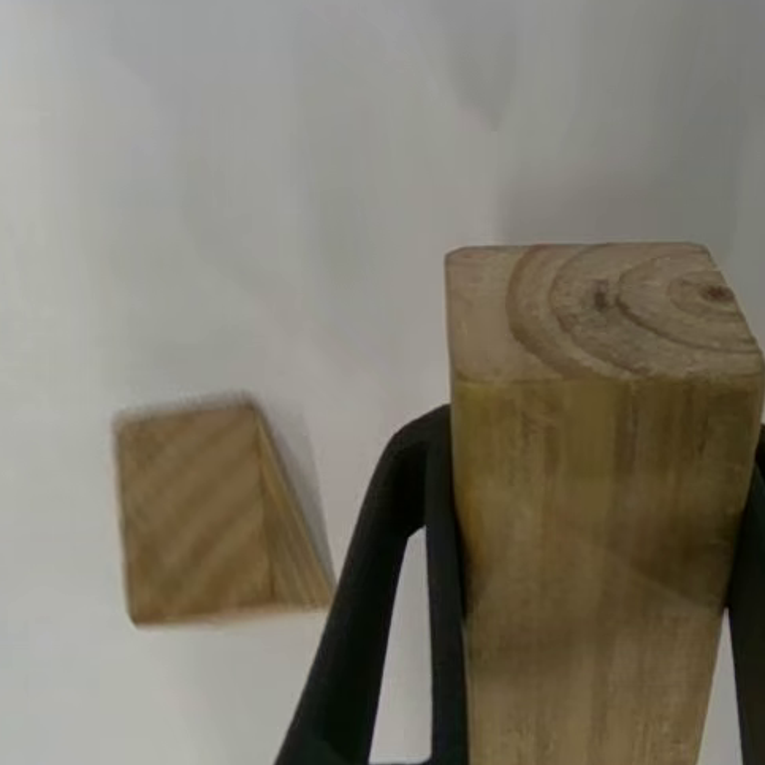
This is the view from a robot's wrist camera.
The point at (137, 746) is 0.0 cm above the tabletop.
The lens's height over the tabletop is 14.4 cm.
